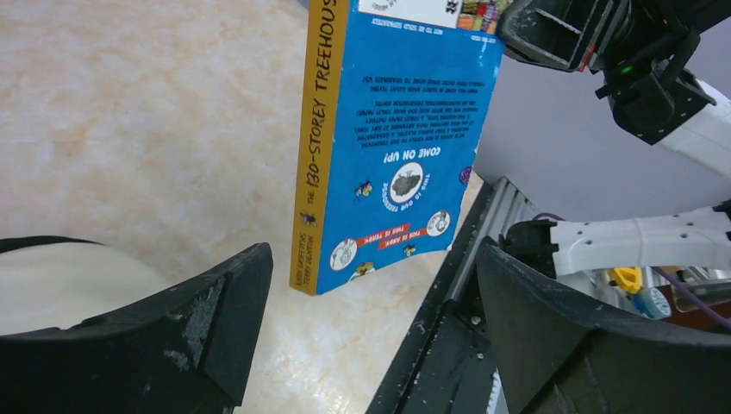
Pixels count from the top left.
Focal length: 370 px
Is the distance from the camera to the spot at x=321, y=75 smaller than the distance from the camera to the spot at x=34, y=182? (yes/no)

Yes.

Is the distance from the camera to the spot at x=444, y=211 smaller than the distance from the camera to the spot at x=294, y=280? (yes/no)

No.

Is the distance from the camera to the spot at x=599, y=197 smaller than the distance from the camera to the spot at x=284, y=295? (yes/no)

No.

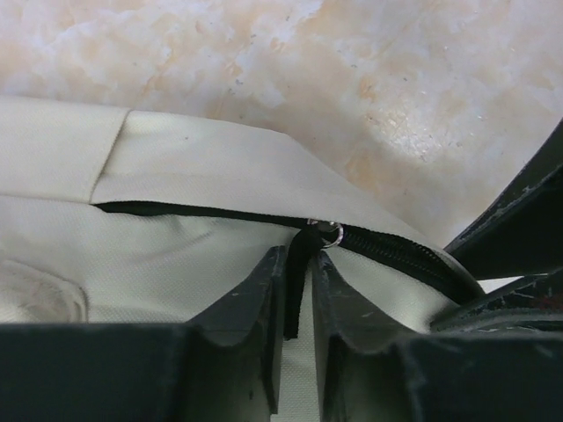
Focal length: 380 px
Is the distance from the camera to the spot at x=344, y=141 smaller than the distance from the camera to the spot at x=59, y=194? (yes/no)

No.

Is the distance from the camera to the spot at x=128, y=165 smaller than the distance from the camera to the spot at x=251, y=289? (yes/no)

No.

Is the distance from the camera to the spot at x=351, y=307 smaller than the distance from the camera to the spot at x=273, y=238? (yes/no)

Yes.

